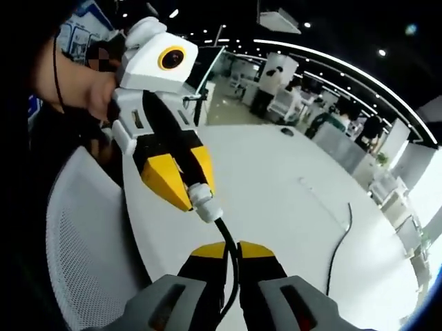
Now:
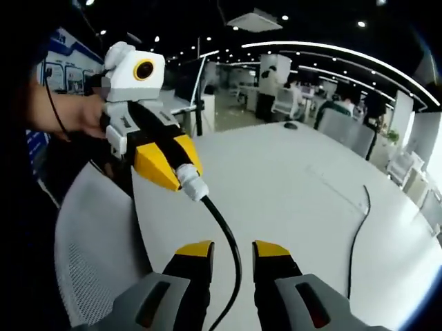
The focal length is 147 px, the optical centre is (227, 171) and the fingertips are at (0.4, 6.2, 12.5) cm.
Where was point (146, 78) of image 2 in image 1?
[171, 69]
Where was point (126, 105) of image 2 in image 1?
[141, 95]
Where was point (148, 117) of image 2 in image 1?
[165, 117]
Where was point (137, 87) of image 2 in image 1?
[158, 76]
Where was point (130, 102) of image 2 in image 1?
[147, 92]
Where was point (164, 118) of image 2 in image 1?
[181, 120]
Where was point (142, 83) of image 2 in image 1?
[165, 73]
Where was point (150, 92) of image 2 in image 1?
[172, 85]
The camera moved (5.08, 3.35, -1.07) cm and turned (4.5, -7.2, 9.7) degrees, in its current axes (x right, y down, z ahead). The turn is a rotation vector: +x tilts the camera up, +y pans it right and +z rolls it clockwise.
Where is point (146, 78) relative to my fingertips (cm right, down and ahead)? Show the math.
Match in image 1: (171, 69)
Lens distortion: too large to triangulate
Estimated depth ≈ 13.9 cm
Right of the camera ≈ -10.3 cm
Down from the camera ≈ -11.9 cm
Offset = (right, down, depth) − fingertips = (-10.3, -11.9, 13.9) − (0.4, 6.2, 12.5) = (-10.7, -18.1, 1.4) cm
Would closing now pinch that exact spot? no
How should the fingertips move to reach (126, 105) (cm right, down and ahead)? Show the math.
Match in image 1: (141, 95)
Lens distortion: too large to triangulate
Estimated depth ≈ 13.7 cm
Right of the camera ≈ -12.6 cm
Down from the camera ≈ -8.3 cm
Offset = (right, down, depth) − fingertips = (-12.6, -8.3, 13.7) − (0.4, 6.2, 12.5) = (-13.0, -14.5, 1.2) cm
Would closing now pinch that exact spot? no
